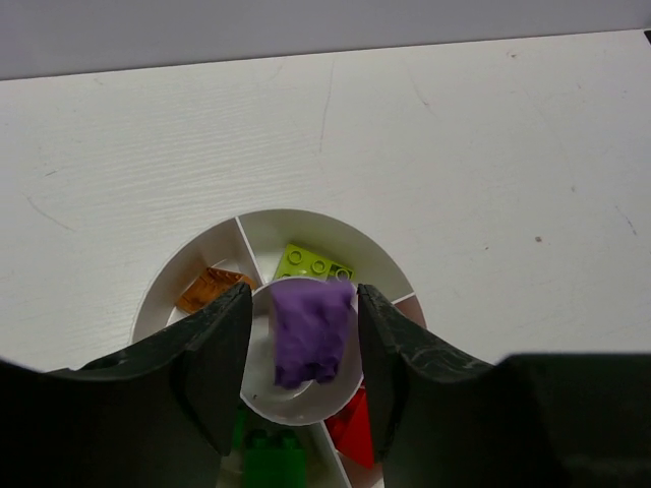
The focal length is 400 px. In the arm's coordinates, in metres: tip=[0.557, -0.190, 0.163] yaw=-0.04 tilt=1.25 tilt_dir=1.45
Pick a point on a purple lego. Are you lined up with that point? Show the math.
Purple lego: at (312, 309)
Spot straight below the gripper: (301, 294)
Error right in the image ≈ 0.004 m
Error up in the image ≈ -0.006 m
Image right, in the arm's axes = (cos(yaw), sin(yaw)) = (cos(-0.04), sin(-0.04)) = (0.999, -0.040)
Image up, in the arm's axes = (-sin(yaw), cos(yaw)) = (0.040, 0.999)
Move = error right × image right + error up × image up = 0.004 × (0.999, -0.040) + (-0.006) × (0.040, 0.999) = (0.004, -0.006) m
Goal = tip + move = (0.557, -0.190) + (0.004, -0.006) = (0.561, -0.196) m
Length of the move = √(0.004² + (-0.006)²) = 0.007 m
Lined up (within 0.02 m)? 0.007 < 0.02, so yes
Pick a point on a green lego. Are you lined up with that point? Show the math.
Green lego: at (275, 460)
Spot straight below the gripper: (301, 294)
Error right in the image ≈ 0.004 m
Error up in the image ≈ -0.069 m
Image right, in the arm's axes = (cos(yaw), sin(yaw)) = (cos(-0.04), sin(-0.04)) = (0.999, -0.040)
Image up, in the arm's axes = (-sin(yaw), cos(yaw)) = (0.040, 0.999)
Move = error right × image right + error up × image up = 0.004 × (0.999, -0.040) + (-0.069) × (0.040, 0.999) = (0.001, -0.069) m
Goal = tip + move = (0.557, -0.190) + (0.001, -0.069) = (0.558, -0.259) m
Length of the move = √(0.001² + (-0.069)²) = 0.069 m
Lined up (within 0.02 m)? 0.069 ≥ 0.02, so no
